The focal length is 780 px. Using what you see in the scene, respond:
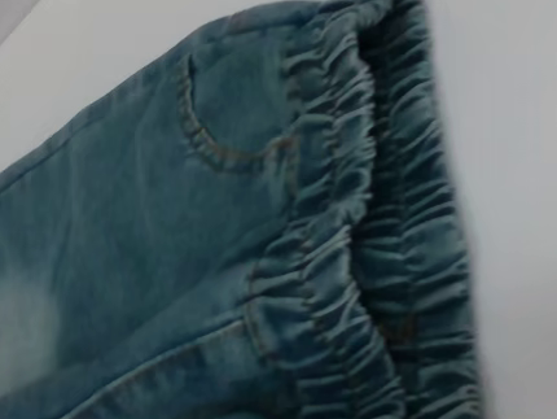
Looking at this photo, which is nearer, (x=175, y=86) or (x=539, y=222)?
(x=539, y=222)

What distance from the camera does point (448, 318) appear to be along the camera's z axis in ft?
0.77

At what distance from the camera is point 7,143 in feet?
1.81

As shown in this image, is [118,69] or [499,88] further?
[118,69]

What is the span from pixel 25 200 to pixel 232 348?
26.0 centimetres

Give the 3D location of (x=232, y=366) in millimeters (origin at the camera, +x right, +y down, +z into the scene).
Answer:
(-16, 54, 270)

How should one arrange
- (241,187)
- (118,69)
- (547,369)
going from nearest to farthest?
(547,369) → (241,187) → (118,69)

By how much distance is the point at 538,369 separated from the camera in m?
0.21

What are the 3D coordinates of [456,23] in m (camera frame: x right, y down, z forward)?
(0.059, -0.062, 0.264)

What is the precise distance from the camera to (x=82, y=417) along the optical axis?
1.084 feet

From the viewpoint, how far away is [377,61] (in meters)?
0.28

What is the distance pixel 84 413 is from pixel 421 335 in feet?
0.52

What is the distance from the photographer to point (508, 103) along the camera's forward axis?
0.24m

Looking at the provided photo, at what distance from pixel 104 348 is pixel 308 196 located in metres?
0.16

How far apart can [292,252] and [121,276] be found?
0.472ft

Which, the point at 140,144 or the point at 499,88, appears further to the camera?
the point at 140,144

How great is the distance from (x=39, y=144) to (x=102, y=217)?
0.13m

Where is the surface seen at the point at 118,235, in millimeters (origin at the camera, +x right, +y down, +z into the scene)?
(-79, 13, 386)

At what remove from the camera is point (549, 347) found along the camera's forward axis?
0.699 ft

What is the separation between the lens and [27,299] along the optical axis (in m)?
0.45

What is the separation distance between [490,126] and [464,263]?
0.04 meters

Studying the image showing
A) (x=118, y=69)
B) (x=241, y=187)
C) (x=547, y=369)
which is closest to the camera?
(x=547, y=369)

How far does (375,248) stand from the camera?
0.25 meters
